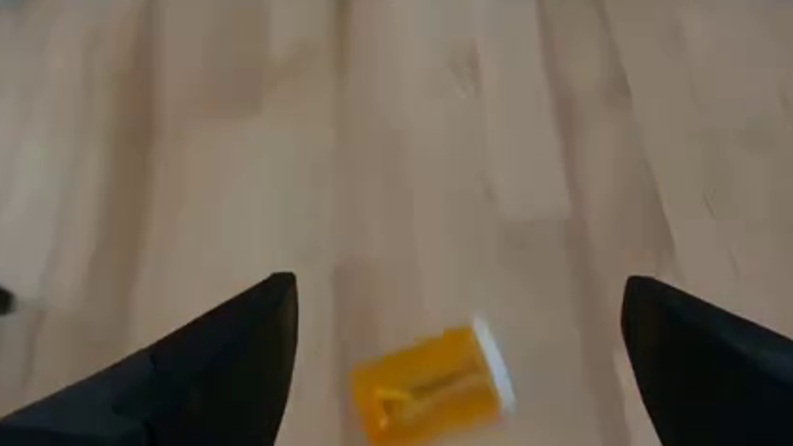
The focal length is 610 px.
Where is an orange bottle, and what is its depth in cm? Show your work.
Pixel: (429, 382)
Edge pixels: (359, 415), (503, 362)
Size in the image = √((503 - 359)² + (415 - 362)²) = 153 px
Real size ≈ 7.0 cm
Depth = focal length × real size / size in the image = 610 × 7.0 / 153 = 27.9 cm
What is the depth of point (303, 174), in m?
0.365
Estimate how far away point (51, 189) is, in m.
0.364
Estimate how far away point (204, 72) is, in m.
0.404
